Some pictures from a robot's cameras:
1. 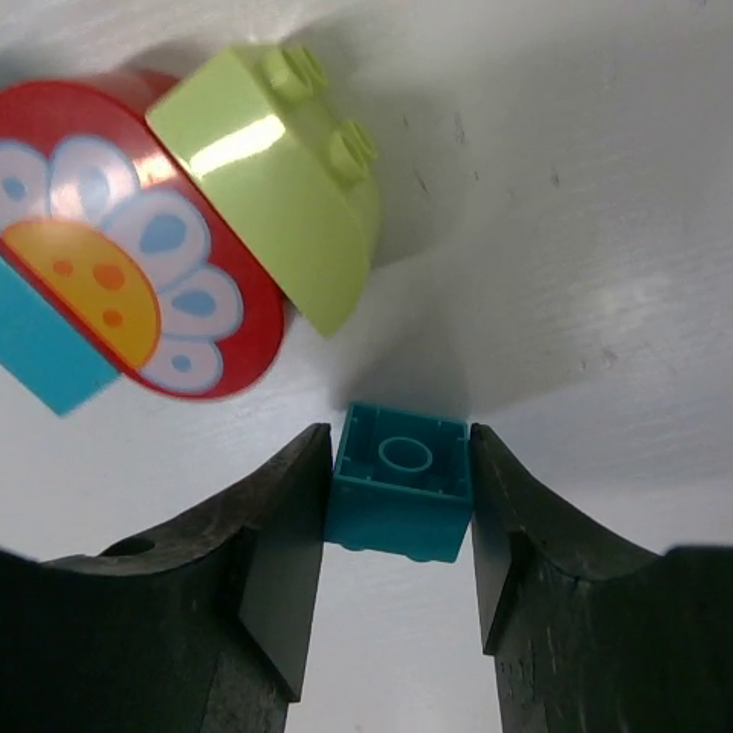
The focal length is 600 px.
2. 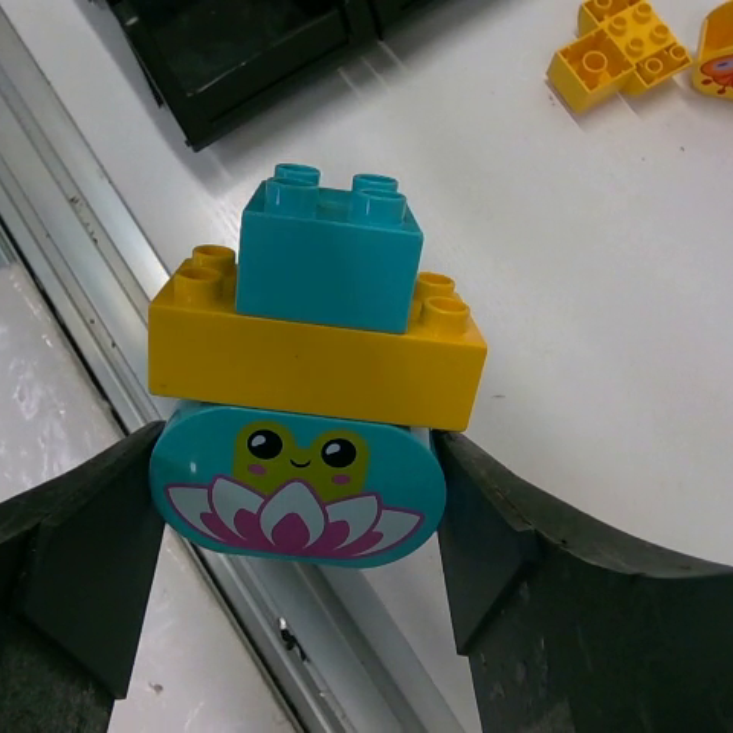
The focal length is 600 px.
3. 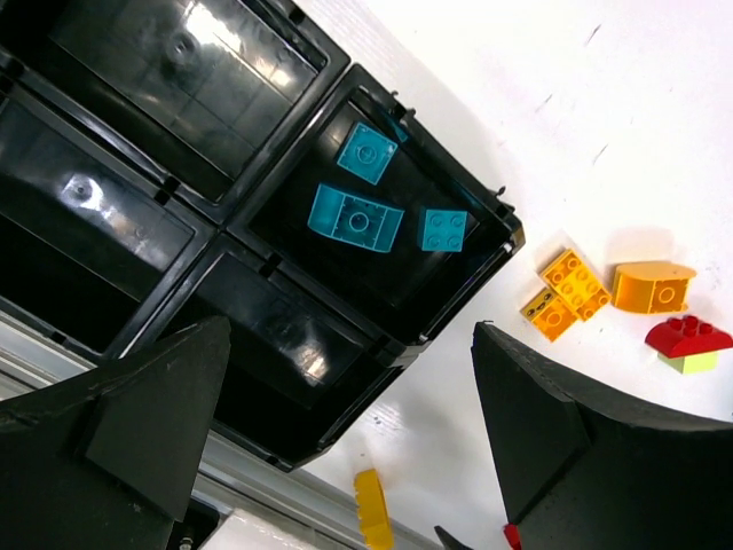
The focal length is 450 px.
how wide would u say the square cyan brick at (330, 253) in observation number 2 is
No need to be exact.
3 cm
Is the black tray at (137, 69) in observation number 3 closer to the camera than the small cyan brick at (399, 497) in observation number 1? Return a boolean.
false
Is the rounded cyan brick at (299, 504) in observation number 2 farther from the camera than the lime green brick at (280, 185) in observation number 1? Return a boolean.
true
